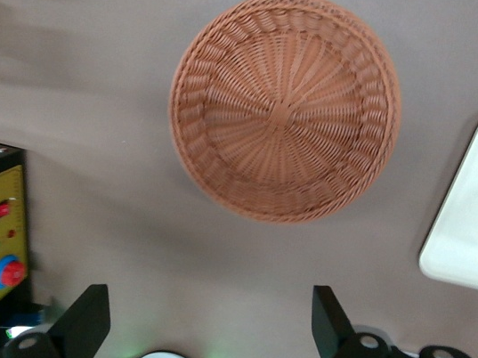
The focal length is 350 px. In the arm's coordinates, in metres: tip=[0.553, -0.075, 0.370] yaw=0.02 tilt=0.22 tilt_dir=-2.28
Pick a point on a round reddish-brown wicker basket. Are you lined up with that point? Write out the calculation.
Round reddish-brown wicker basket: pixel (285, 106)
Spot straight below the gripper: (265, 136)
Offset right in the picture ≈ 0.026 m
Offset up in the picture ≈ 0.043 m
Picture right, in the arm's axes = (cos(yaw), sin(yaw)) = (cos(0.02), sin(0.02)) = (1.000, 0.020)
Picture up, in the arm's axes = (-sin(yaw), cos(yaw)) = (-0.020, 1.000)
Move = offset right × picture right + offset up × picture up = 0.026 × (1.000, 0.020) + 0.043 × (-0.020, 1.000) = (0.025, 0.044) m
Goal = tip + move = (0.553, -0.075) + (0.025, 0.044) = (0.578, -0.031) m
Distance to move = √(0.025² + 0.044²) = 0.051 m
Lined up (within 0.02 m)? 0.051 ≥ 0.02, so no
